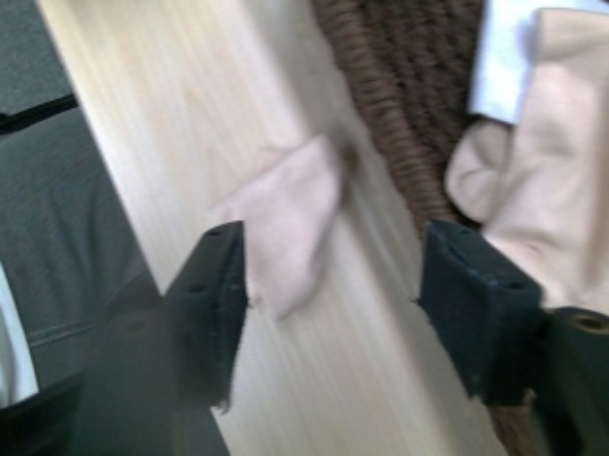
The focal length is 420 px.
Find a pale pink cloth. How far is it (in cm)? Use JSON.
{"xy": [286, 204], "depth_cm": 23.5}
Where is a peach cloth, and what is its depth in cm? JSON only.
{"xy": [560, 194], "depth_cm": 20.9}
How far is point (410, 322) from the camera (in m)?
0.250
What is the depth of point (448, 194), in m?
0.237
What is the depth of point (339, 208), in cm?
25.4
